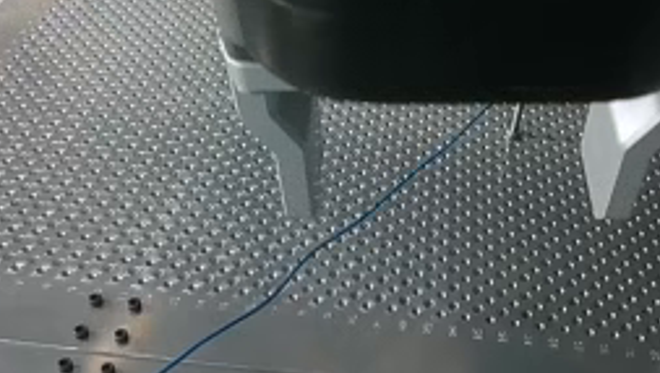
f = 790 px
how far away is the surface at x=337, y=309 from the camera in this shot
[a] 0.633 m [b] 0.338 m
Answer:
a
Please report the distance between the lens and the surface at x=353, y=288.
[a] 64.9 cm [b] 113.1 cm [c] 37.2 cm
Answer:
a
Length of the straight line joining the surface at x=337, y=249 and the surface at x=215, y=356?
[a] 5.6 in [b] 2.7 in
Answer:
a
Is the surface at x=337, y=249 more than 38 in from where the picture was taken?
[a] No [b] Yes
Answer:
a
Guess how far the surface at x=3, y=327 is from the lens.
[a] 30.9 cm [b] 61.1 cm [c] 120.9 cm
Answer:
b
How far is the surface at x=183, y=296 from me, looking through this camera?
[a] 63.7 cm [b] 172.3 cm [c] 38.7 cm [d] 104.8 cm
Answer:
a
